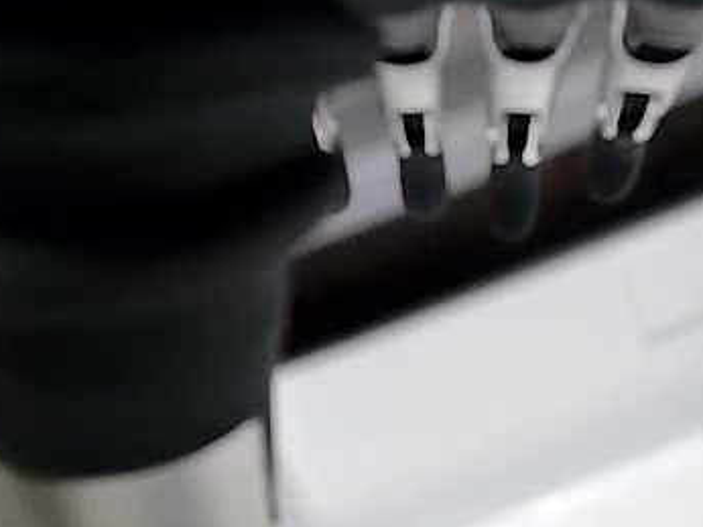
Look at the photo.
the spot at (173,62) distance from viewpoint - 5.4 centimetres
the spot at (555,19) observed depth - 12.7 centimetres
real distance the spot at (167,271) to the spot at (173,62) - 1.7 centimetres
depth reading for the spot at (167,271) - 6.0 centimetres
